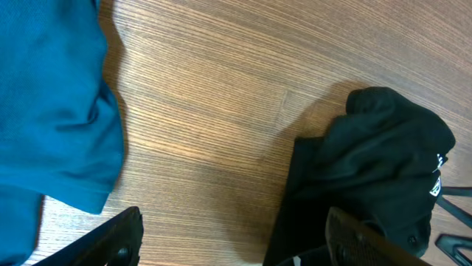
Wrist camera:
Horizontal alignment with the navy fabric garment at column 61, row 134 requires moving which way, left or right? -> In the photo, the navy fabric garment at column 61, row 134 is found to the left of the gripper.
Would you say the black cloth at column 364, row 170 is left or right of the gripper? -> Relative to the end effector, the black cloth at column 364, row 170 falls on the right.
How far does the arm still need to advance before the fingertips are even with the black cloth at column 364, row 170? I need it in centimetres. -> Along the gripper's pointing direction, the black cloth at column 364, row 170 lies ahead of the fingertips by 12.7 centimetres.
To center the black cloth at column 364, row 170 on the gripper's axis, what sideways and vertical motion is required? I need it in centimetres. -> To line the gripper up with the black cloth at column 364, row 170 in its own frame, it should move 12.9 centimetres right and 6.6 centimetres down.
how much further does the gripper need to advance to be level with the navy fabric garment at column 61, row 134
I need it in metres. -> Measured along the approach axis, the fingertips are short of the navy fabric garment at column 61, row 134 by 0.092 metres.
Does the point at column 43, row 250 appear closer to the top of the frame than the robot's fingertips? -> No.
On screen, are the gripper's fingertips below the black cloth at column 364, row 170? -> Yes.
